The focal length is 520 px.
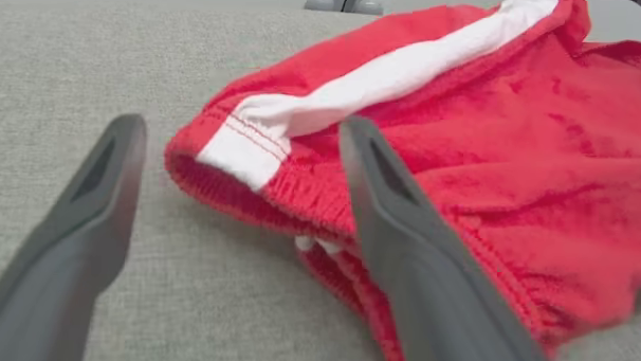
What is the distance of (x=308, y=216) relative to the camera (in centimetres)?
15.6

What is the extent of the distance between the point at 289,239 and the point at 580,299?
0.097 m

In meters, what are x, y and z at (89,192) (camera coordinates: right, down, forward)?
(-0.037, 0.002, 0.081)

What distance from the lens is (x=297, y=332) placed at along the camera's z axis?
17.2cm

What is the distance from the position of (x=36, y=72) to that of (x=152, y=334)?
0.145 m

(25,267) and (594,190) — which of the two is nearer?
(25,267)

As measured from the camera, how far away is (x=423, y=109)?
0.219m

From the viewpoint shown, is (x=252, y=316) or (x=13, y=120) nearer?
(x=252, y=316)

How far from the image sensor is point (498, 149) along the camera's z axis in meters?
0.208

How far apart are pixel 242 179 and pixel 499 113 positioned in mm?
121

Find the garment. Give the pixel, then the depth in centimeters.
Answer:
(534, 155), 20.8 centimeters

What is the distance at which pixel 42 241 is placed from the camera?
0.238 ft

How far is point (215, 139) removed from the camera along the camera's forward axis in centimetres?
16.0

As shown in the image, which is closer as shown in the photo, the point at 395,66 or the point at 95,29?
the point at 395,66

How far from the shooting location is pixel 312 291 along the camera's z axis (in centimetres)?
18.4

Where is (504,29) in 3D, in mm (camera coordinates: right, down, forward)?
(84, -69, 238)

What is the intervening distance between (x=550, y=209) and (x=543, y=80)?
3.16 inches

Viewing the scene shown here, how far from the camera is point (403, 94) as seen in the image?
202mm
